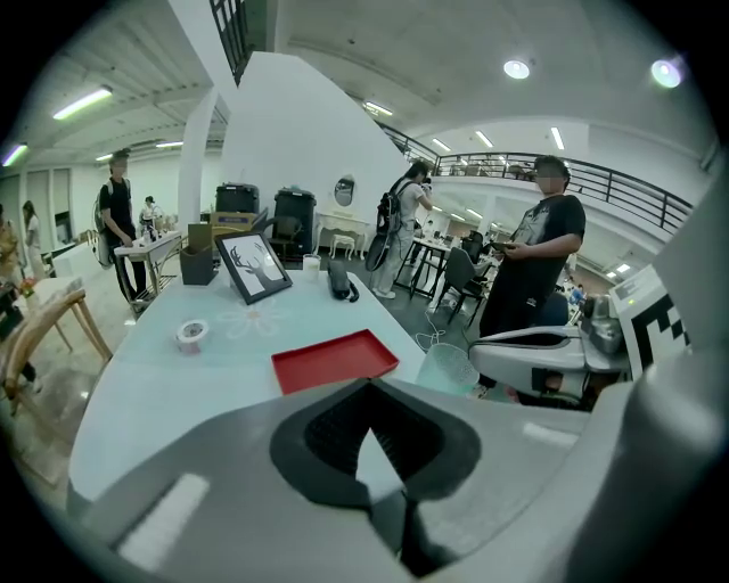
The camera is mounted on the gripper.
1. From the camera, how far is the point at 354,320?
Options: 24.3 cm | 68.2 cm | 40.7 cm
40.7 cm
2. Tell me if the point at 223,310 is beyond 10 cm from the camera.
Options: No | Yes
Yes
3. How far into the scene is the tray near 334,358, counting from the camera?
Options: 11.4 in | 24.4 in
11.4 in
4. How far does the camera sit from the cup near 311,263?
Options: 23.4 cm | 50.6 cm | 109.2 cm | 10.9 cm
50.6 cm
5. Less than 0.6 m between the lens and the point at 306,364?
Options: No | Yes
Yes
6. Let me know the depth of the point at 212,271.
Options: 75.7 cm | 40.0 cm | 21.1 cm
40.0 cm
